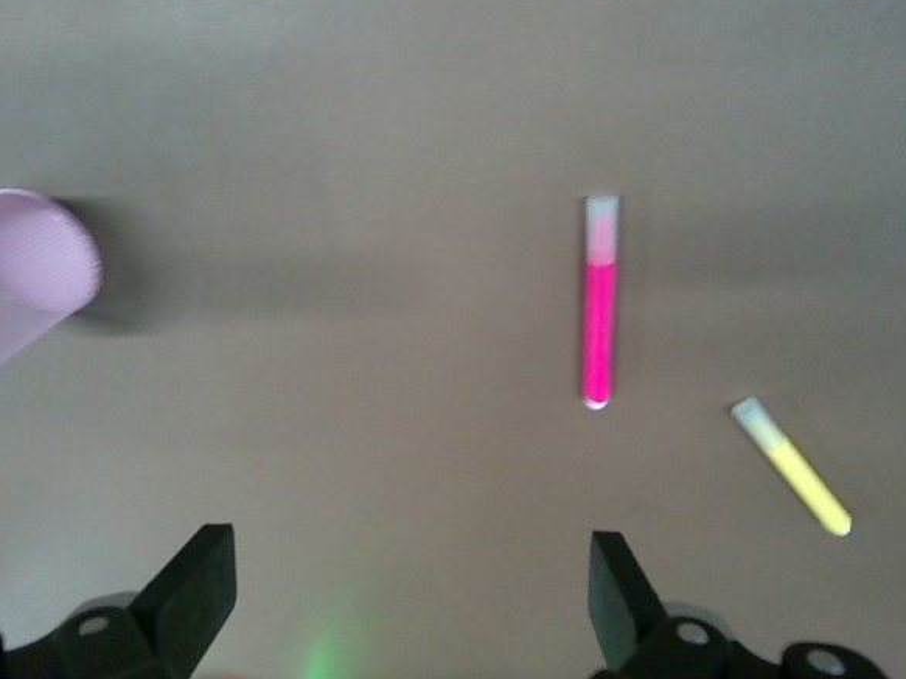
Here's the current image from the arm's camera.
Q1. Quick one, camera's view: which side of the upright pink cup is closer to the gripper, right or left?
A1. right

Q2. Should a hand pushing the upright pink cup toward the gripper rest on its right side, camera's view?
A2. no

